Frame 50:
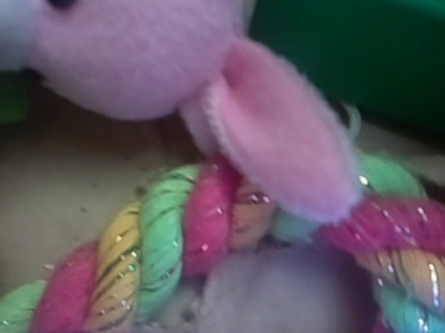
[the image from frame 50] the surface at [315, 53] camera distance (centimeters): 8
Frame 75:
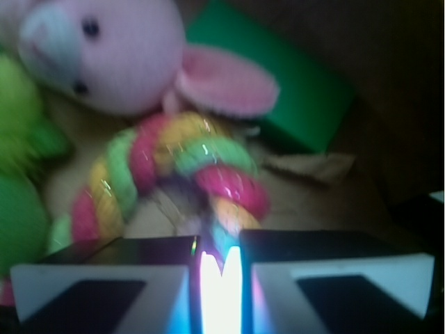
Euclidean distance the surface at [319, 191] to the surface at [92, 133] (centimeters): 8
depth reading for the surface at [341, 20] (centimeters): 7
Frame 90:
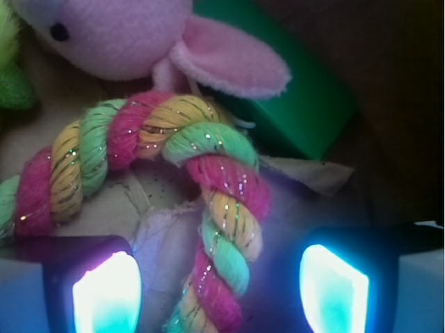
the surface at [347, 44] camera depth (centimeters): 7
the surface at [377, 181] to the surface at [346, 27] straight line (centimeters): 5
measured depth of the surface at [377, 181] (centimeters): 7
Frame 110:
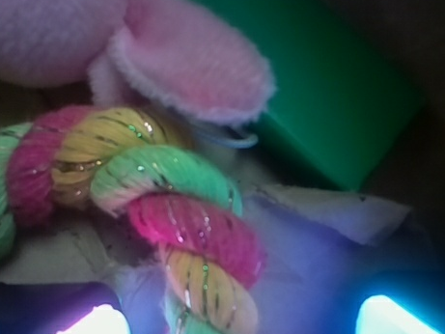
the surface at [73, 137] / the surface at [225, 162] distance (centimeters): 3
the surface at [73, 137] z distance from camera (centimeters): 5
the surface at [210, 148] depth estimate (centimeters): 6
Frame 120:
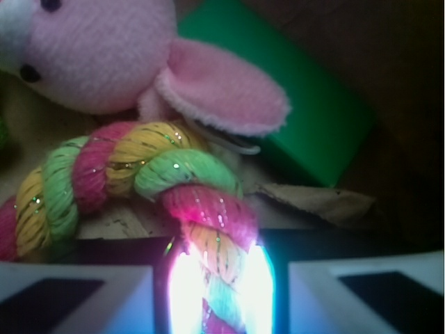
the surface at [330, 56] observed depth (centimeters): 7
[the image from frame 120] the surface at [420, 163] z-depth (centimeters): 6
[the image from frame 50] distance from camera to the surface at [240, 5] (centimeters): 6
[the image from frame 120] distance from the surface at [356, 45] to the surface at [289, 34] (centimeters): 2
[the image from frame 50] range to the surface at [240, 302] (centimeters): 8
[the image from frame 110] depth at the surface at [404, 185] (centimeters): 7
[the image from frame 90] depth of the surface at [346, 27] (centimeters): 7
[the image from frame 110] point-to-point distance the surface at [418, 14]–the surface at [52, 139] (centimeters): 7
